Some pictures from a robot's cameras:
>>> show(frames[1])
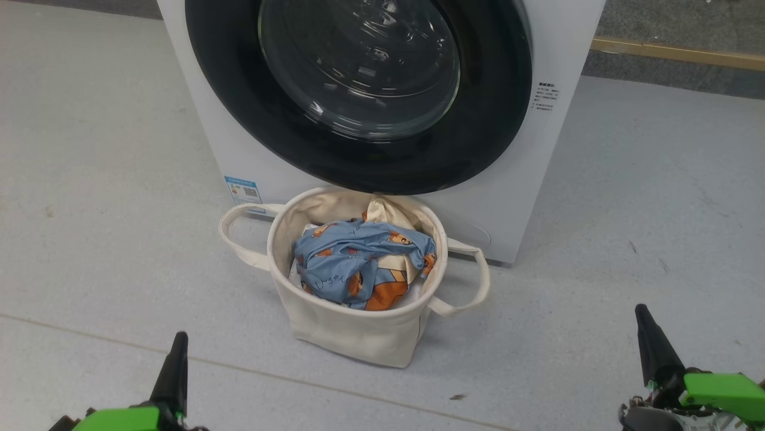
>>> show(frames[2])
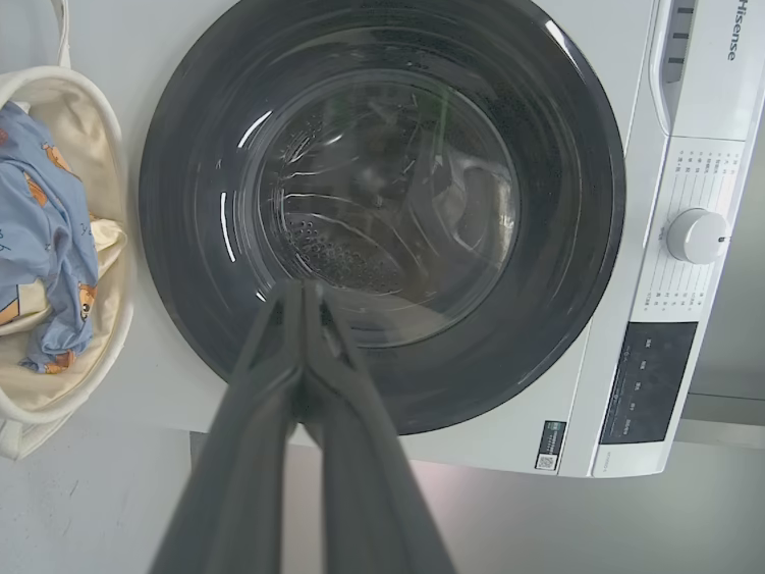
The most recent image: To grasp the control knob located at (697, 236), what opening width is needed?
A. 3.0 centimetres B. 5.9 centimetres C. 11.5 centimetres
B
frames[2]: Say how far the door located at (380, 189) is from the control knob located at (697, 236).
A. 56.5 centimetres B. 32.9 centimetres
B
